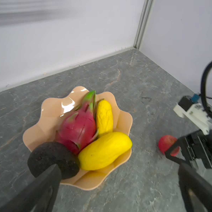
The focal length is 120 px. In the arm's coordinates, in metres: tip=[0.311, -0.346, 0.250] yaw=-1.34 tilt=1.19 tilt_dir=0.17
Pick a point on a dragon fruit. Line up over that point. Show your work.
Dragon fruit: pixel (77, 126)
Spot straight below the gripper: (100, 201)
Error right in the picture ≈ -0.064 m
Error up in the picture ≈ 0.118 m
Picture right, in the arm's axes = (cos(yaw), sin(yaw)) = (cos(-1.34), sin(-1.34)) = (0.229, -0.973)
Picture up, in the arm's axes = (-sin(yaw), cos(yaw)) = (0.973, 0.229)
Move = error right · picture right + error up · picture up = -0.064 · (0.229, -0.973) + 0.118 · (0.973, 0.229) = (0.100, 0.089) m
Goal = tip + move = (0.311, -0.346) + (0.100, 0.089) = (0.411, -0.257) m
Distance to move = √(0.100² + 0.089²) = 0.134 m
Lined up before the move (within 0.02 m)? 0.134 ≥ 0.02, so no
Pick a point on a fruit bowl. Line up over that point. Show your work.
Fruit bowl: pixel (123, 121)
Spot straight below the gripper: (100, 201)
Error right in the picture ≈ 0.051 m
Error up in the picture ≈ 0.165 m
Picture right, in the arm's axes = (cos(yaw), sin(yaw)) = (cos(-1.34), sin(-1.34)) = (0.229, -0.973)
Picture up, in the arm's axes = (-sin(yaw), cos(yaw)) = (0.973, 0.229)
Move = error right · picture right + error up · picture up = 0.051 · (0.229, -0.973) + 0.165 · (0.973, 0.229) = (0.172, -0.012) m
Goal = tip + move = (0.311, -0.346) + (0.172, -0.012) = (0.483, -0.358) m
Distance to move = √(0.172² + (-0.012)²) = 0.172 m
Lined up before the move (within 0.02 m)? 0.172 ≥ 0.02, so no
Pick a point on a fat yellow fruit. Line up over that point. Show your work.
Fat yellow fruit: pixel (104, 150)
Spot straight below the gripper: (100, 201)
Error right in the picture ≈ -0.001 m
Error up in the picture ≈ 0.073 m
Picture right, in the arm's axes = (cos(yaw), sin(yaw)) = (cos(-1.34), sin(-1.34)) = (0.229, -0.973)
Picture up, in the arm's axes = (-sin(yaw), cos(yaw)) = (0.973, 0.229)
Move = error right · picture right + error up · picture up = -0.001 · (0.229, -0.973) + 0.073 · (0.973, 0.229) = (0.071, 0.018) m
Goal = tip + move = (0.311, -0.346) + (0.071, 0.018) = (0.382, -0.328) m
Distance to move = √(0.071² + 0.018²) = 0.073 m
Lined up before the move (within 0.02 m)? 0.073 ≥ 0.02, so no
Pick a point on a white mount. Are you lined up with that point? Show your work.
White mount: pixel (192, 111)
Spot straight below the gripper: (100, 201)
Error right in the picture ≈ 0.192 m
Error up in the picture ≈ 0.142 m
Picture right, in the arm's axes = (cos(yaw), sin(yaw)) = (cos(-1.34), sin(-1.34)) = (0.229, -0.973)
Picture up, in the arm's axes = (-sin(yaw), cos(yaw)) = (0.973, 0.229)
Move = error right · picture right + error up · picture up = 0.192 · (0.229, -0.973) + 0.142 · (0.973, 0.229) = (0.182, -0.154) m
Goal = tip + move = (0.311, -0.346) + (0.182, -0.154) = (0.493, -0.500) m
Distance to move = √(0.182² + (-0.154)²) = 0.238 m
Lined up (within 0.02 m)? 0.238 ≥ 0.02, so no
